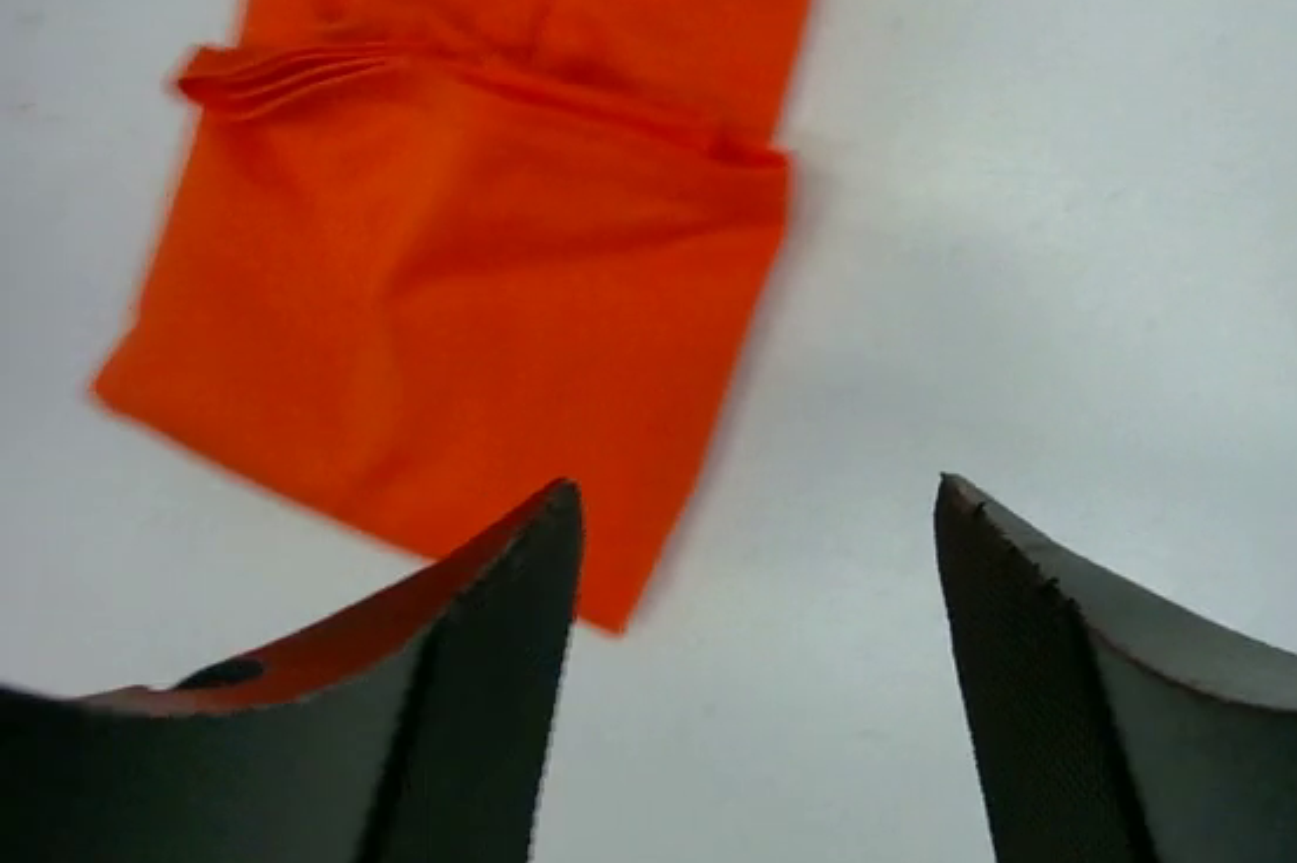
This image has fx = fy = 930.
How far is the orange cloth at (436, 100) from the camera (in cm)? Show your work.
Actual size ~ 21.6 cm
Edges: (241, 31), (783, 224)
Size in the image = sqrt((783 - 241)**2 + (224 - 31)**2) = 575 px
Depth = focal length * actual size / size in the image = 930 * 21.6 / 575 = 34.9 cm
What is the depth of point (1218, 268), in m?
0.302
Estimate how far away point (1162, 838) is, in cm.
6.8
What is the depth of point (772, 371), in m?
0.330
